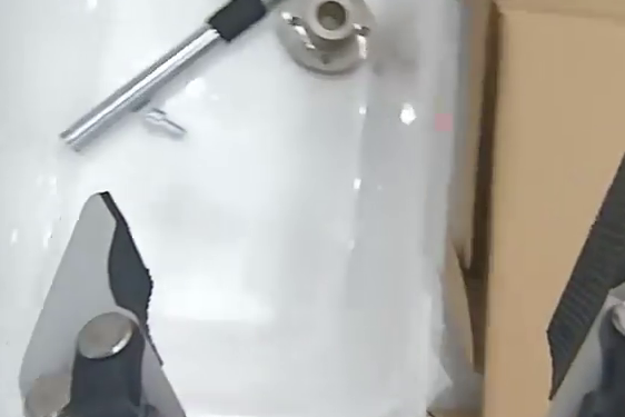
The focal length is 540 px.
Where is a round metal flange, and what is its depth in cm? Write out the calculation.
Location: (327, 32)
Edge pixels: (294, 58), (366, 4)
Size in the image = √((366 − 294)² + (58 − 4)²) = 90 px
Real size ≈ 5.5 cm
Distance = focal length × real size / size in the image = 540 × 5.5 / 90 = 33.0 cm
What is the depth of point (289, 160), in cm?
31.9
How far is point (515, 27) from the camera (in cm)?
24.7
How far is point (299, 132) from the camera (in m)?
0.323
